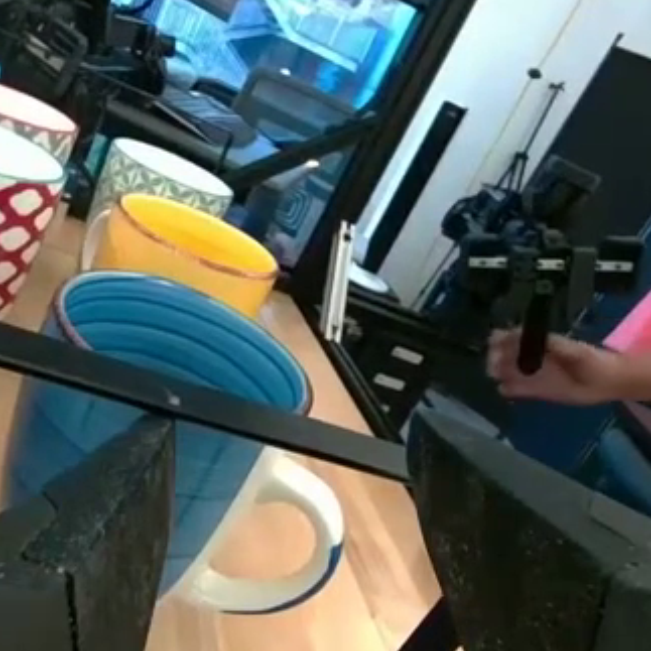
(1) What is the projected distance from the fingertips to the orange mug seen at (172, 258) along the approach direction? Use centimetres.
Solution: Roughly 17.9 cm.
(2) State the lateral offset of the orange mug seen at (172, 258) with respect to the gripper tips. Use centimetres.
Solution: It comes to 3.6 cm left.
